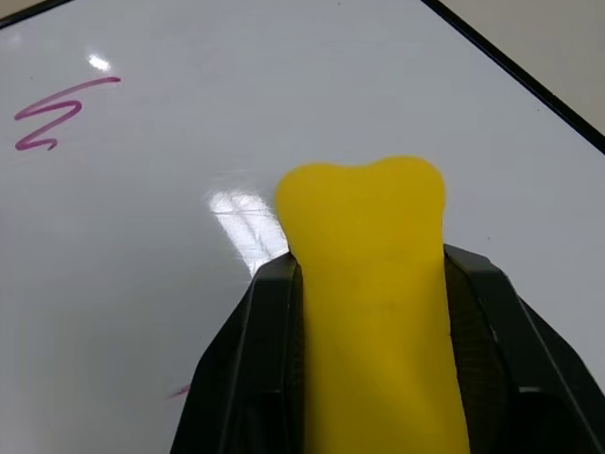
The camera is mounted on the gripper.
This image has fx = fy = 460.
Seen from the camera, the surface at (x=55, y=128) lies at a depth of 5.6 in.
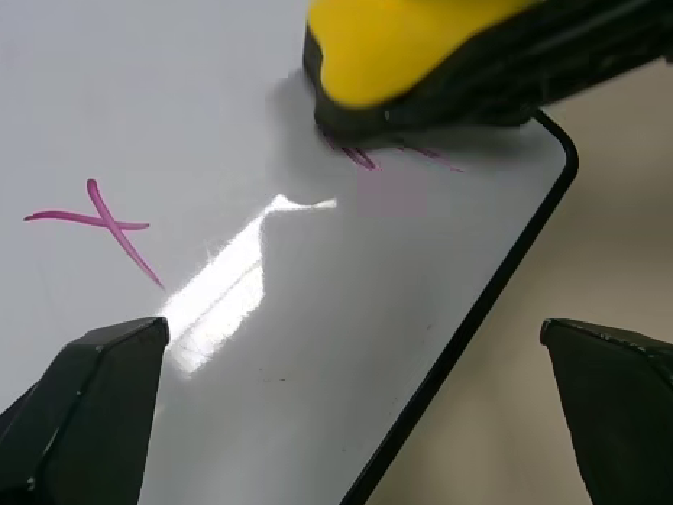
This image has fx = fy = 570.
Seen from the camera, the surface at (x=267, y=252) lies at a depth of 5.8 in.
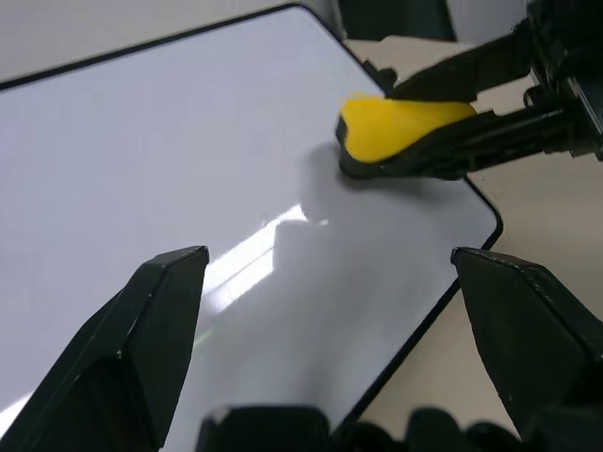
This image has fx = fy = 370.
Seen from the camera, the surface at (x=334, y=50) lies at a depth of 9.6 in.
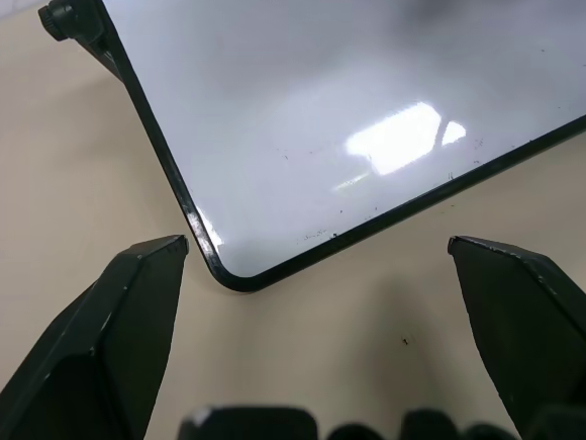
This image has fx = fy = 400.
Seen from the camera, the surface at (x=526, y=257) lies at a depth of 3.0 in.
